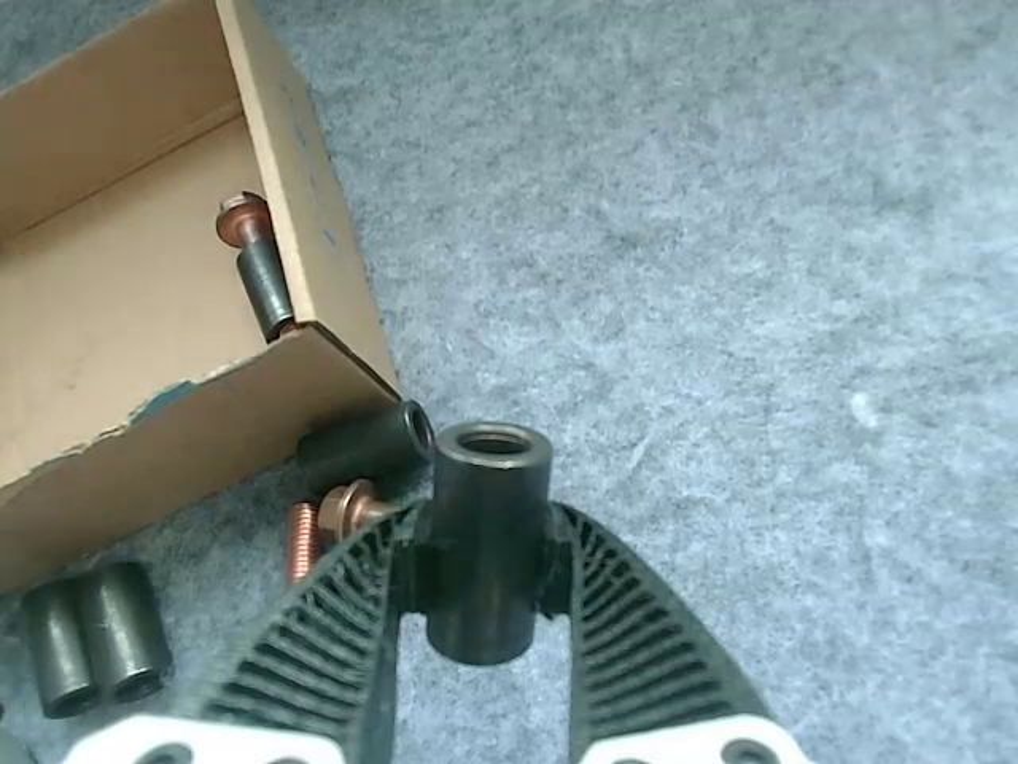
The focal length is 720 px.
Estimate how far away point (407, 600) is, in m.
0.10
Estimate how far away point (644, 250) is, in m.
0.21
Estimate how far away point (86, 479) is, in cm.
18.3
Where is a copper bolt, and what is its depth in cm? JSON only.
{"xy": [352, 505], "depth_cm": 18.8}
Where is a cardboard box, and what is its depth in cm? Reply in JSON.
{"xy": [104, 301], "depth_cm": 26.2}
